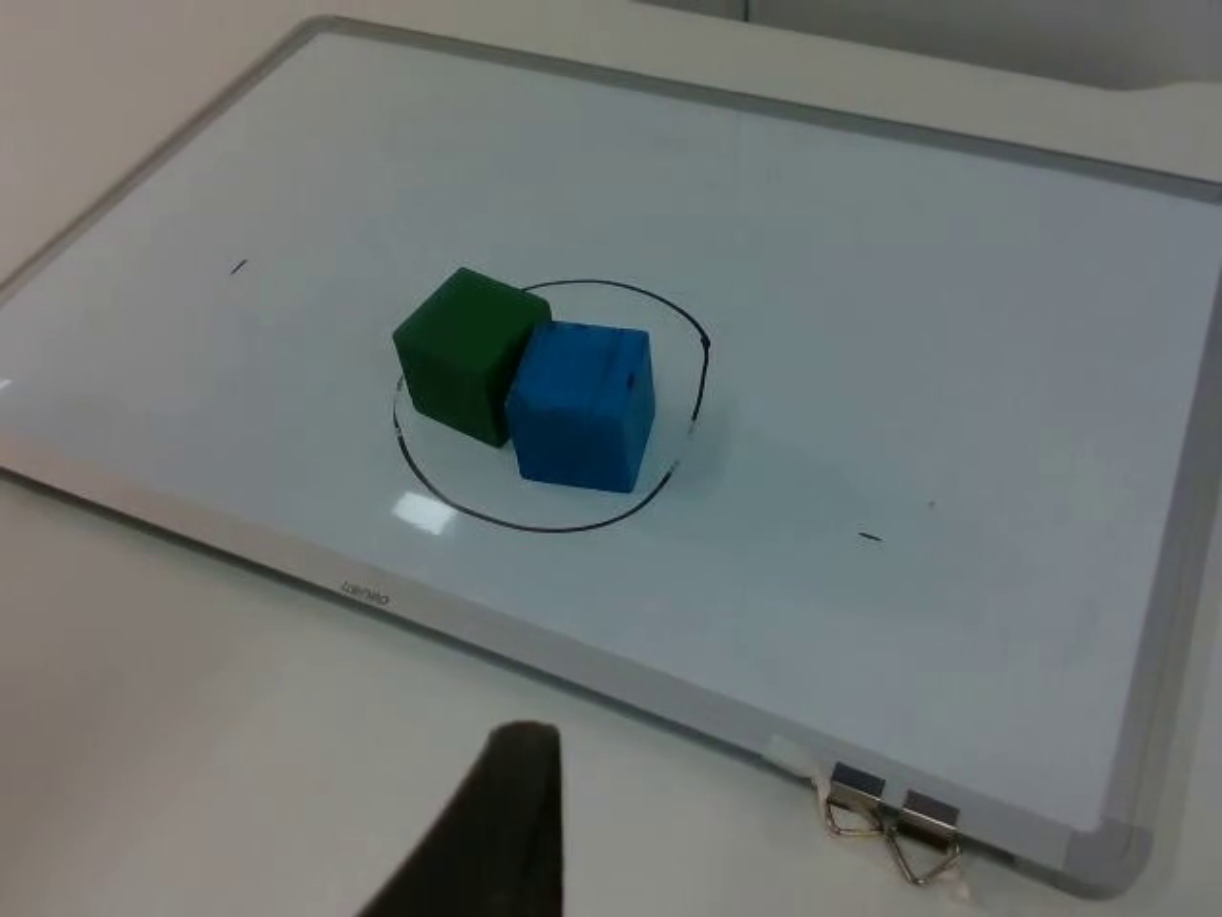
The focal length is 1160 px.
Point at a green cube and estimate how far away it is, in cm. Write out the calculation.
Pixel: (463, 352)
Opposite edges: (437, 421), (490, 280)
Apparent size = sqrt((490 - 437)**2 + (421 - 280)**2) = 151 px
Physical size ~ 6.6 cm
Distance from the camera = focal length * physical size / apparent size = 1160 * 6.6 / 151 = 50.7 cm
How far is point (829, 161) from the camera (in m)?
0.635
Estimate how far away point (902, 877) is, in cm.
38.4
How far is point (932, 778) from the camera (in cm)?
39.8
